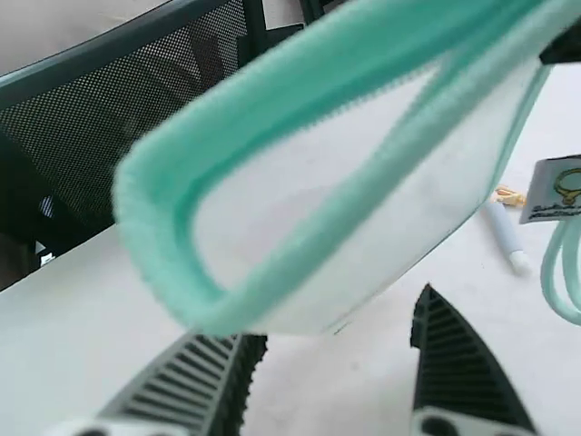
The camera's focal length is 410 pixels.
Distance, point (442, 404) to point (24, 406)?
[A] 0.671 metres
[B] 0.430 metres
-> B
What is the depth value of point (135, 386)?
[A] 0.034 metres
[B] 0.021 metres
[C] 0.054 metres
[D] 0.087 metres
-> D
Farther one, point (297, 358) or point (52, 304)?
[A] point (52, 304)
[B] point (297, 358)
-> A
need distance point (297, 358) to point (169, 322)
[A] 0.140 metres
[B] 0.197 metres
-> A
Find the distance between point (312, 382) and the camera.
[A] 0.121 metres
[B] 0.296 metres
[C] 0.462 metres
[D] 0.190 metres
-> B
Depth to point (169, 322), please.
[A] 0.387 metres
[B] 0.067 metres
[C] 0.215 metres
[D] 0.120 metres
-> A
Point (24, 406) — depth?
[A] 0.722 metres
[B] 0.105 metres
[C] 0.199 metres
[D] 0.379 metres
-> D
